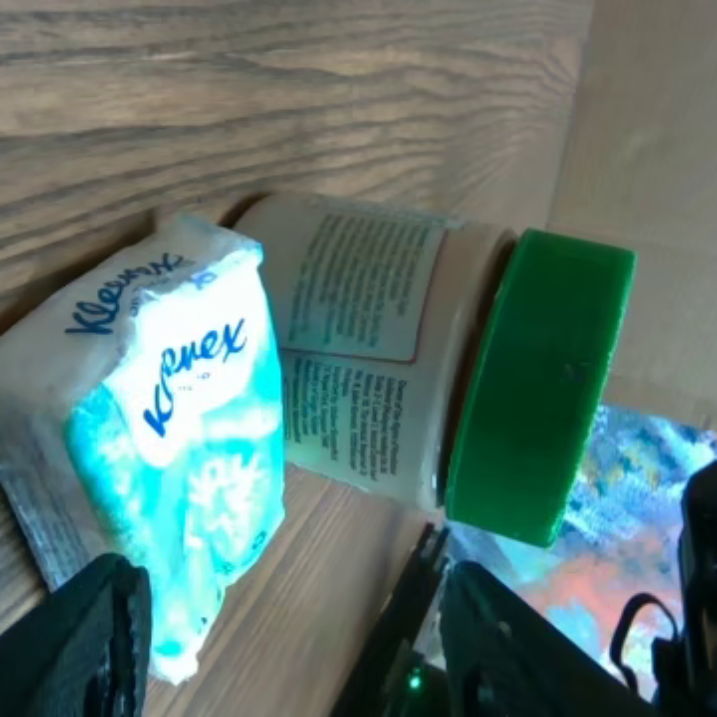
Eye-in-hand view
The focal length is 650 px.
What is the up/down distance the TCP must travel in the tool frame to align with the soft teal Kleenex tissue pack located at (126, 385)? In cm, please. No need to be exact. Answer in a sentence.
Viewed through the wrist-mounted camera, the soft teal Kleenex tissue pack is displaced vertically from the gripper's boresight by 3 cm up.
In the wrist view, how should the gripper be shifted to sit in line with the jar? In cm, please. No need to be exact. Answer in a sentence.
For the TCP to aim directly at the jar, the required in-plane correction is 3 cm to the right and 3 cm up.
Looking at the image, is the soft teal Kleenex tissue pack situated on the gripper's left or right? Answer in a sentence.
For alignment with the soft teal Kleenex tissue pack, the direction of travel is left.
